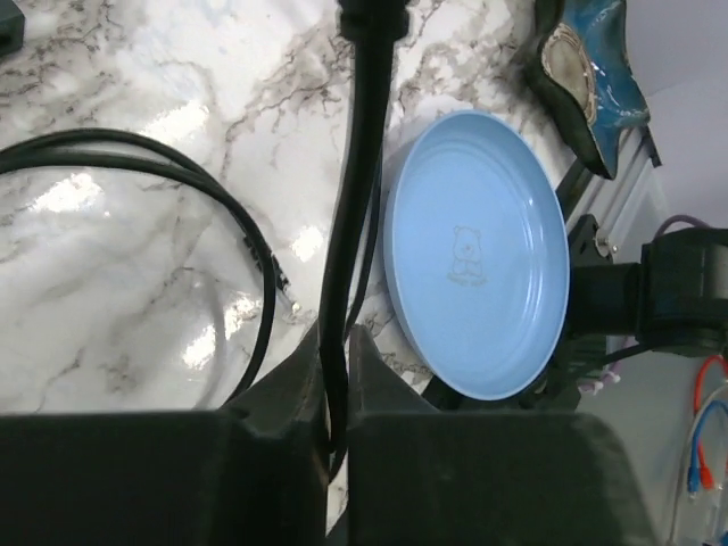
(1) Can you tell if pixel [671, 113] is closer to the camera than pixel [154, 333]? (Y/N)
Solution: N
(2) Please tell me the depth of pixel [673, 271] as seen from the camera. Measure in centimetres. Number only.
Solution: 31.3
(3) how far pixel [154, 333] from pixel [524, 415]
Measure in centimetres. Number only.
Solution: 19.4
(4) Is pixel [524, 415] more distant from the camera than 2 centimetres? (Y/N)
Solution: Y
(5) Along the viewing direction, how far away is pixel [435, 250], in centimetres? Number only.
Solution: 30.6
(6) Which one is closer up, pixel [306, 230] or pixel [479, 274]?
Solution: pixel [306, 230]
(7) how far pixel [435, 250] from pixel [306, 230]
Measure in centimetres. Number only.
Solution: 9.9
